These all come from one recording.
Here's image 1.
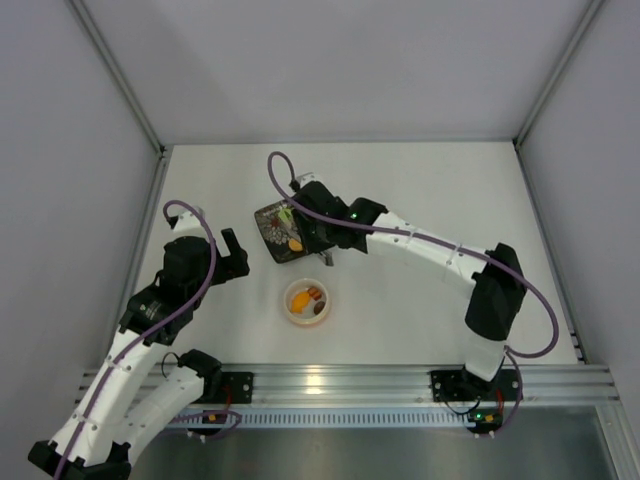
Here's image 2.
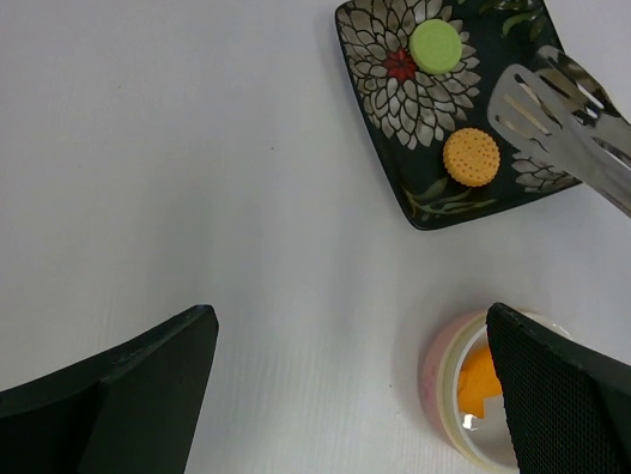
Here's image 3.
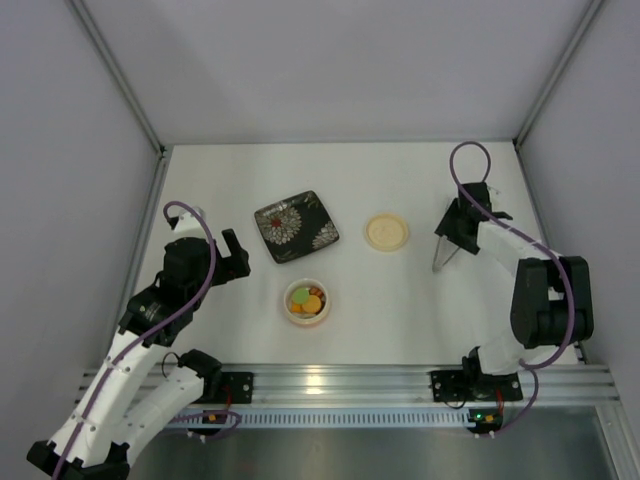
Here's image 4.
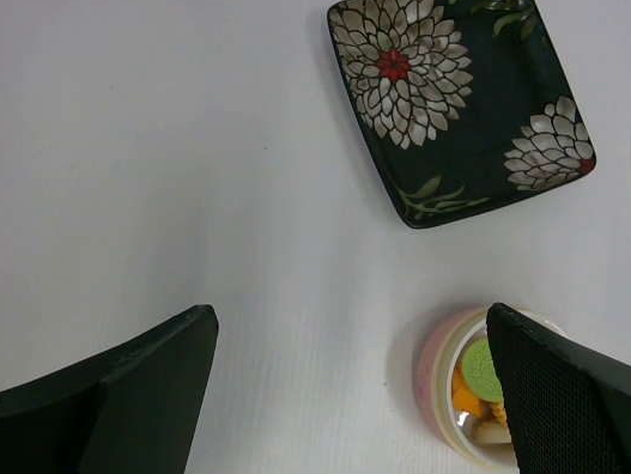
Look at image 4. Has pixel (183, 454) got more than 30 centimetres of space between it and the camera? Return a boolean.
false
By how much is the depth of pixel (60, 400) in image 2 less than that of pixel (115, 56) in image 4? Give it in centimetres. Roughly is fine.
28 centimetres
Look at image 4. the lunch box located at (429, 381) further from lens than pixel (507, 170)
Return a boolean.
false
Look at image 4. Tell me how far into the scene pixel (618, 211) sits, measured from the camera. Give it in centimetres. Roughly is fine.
41 centimetres
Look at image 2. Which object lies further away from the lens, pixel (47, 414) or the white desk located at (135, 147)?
the white desk located at (135, 147)
